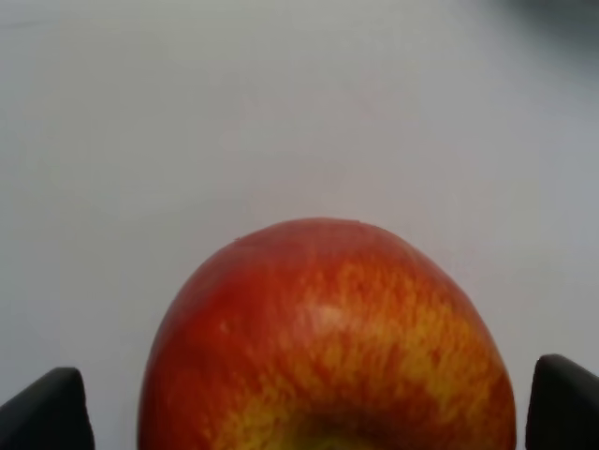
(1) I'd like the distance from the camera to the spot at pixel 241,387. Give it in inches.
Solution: It's 3.8 inches away.
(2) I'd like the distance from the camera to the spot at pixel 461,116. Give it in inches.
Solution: It's 6.0 inches away.
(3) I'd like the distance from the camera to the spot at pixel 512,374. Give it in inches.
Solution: It's 6.5 inches away.
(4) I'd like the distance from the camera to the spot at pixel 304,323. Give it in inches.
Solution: It's 3.8 inches away.
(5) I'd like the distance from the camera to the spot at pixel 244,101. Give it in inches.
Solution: It's 6.0 inches away.
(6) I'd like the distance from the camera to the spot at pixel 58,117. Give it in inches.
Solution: It's 6.1 inches away.
